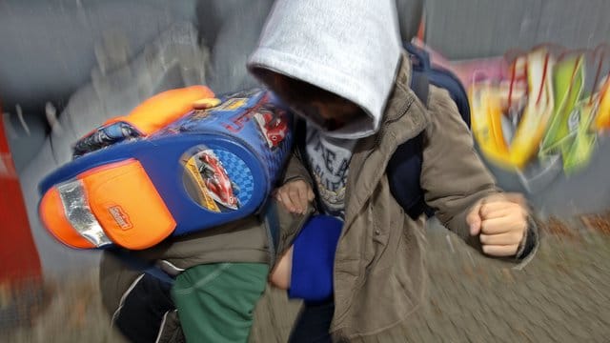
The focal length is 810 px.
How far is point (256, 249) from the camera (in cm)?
131.1
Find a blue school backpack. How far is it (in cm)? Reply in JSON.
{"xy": [168, 170], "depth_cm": 122.5}
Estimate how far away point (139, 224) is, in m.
1.220
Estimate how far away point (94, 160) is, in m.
1.207
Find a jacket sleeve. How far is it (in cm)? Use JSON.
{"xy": [458, 172], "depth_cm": 134.5}
